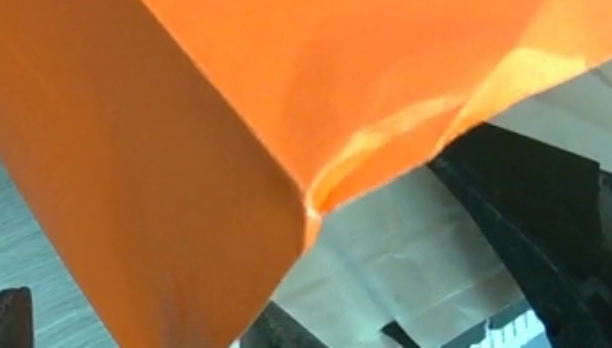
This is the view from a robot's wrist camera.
Question: Would the surface at (276,62) be more than 0.079 m from the camera in this shot? Reply YES or NO.
Answer: YES

Question: How far from the camera would you say the surface at (306,188) is, in metres? Leave out the unit.
Answer: 0.096

Question: what's the real distance the surface at (544,69) to the surface at (306,188)
(Unit: metres) Leave out the unit.
Answer: 0.033

Question: Depth of the surface at (274,322) from the viewer, in metres? Leave out the unit.
Answer: 0.124

Question: How far is the surface at (25,267) from me, looking through this camera, in metres? Leave out the unit.
Answer: 0.335

Question: Check: the surface at (544,69) nearer than 0.26 m to camera? Reply YES or NO.
Answer: YES

Question: If I'm looking through this camera, how far away is the surface at (341,285), in metres? Leave out the unit.
Answer: 0.219

Question: I need the actual distance from the surface at (276,62) to the surface at (341,285), not the on-screen one. (Unit: metres) Leave out the unit.
Answer: 0.126

